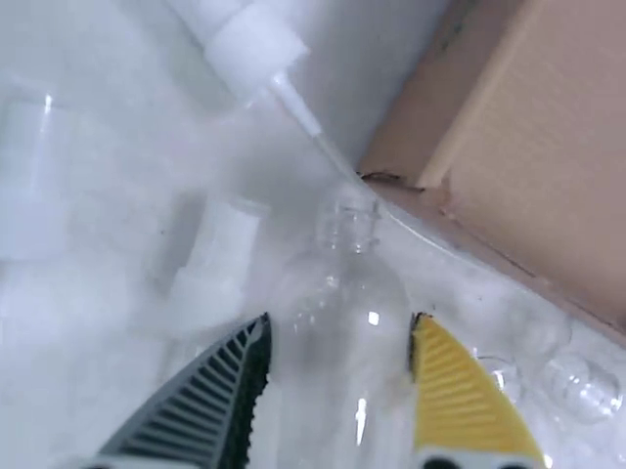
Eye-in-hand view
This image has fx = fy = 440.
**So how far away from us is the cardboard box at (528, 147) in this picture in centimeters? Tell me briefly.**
It's about 13.6 cm away.

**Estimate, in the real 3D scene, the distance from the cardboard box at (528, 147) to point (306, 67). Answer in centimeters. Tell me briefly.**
About 7.2 cm apart.

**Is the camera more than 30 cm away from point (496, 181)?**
Nope

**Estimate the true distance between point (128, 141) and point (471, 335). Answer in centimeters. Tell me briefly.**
Approximately 12.3 cm.

